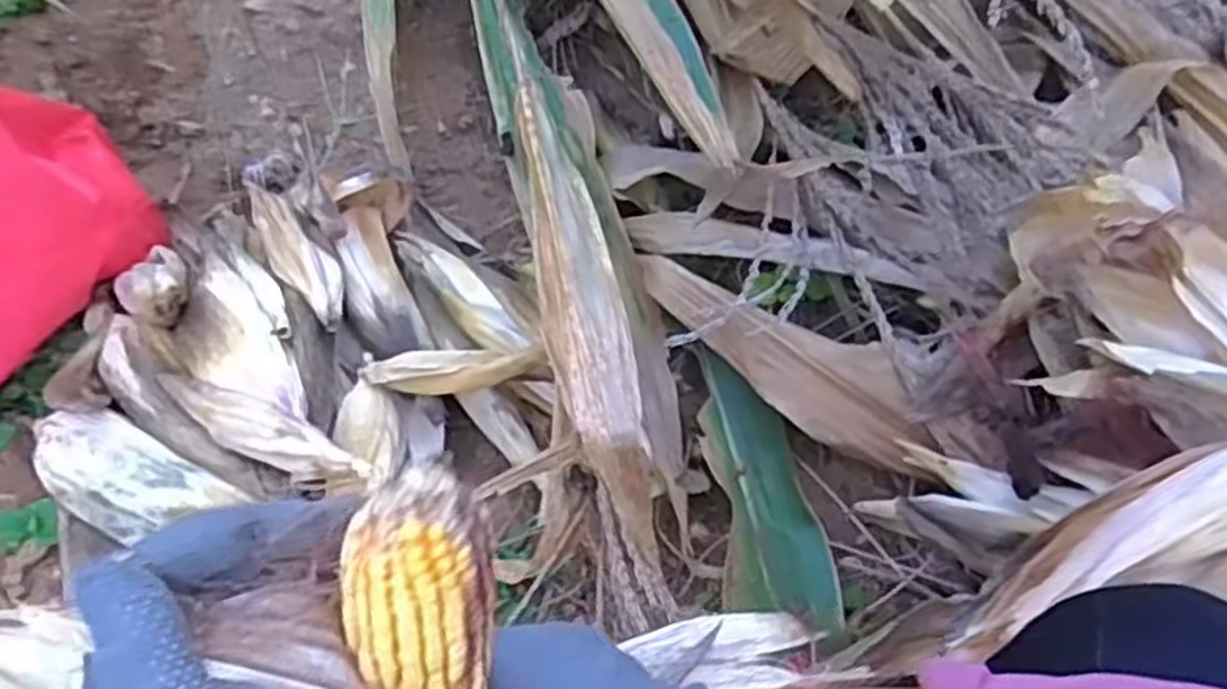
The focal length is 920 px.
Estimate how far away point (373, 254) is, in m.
0.81
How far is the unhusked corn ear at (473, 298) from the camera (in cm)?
78.5
